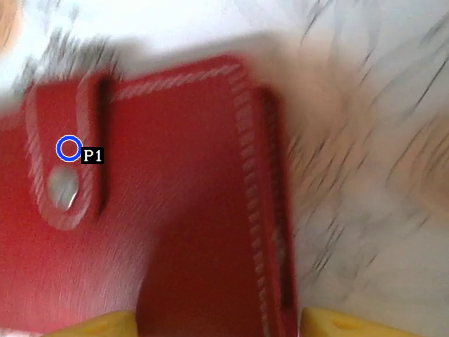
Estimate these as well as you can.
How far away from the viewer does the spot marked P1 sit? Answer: ~4 inches
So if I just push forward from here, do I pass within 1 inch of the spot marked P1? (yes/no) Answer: No
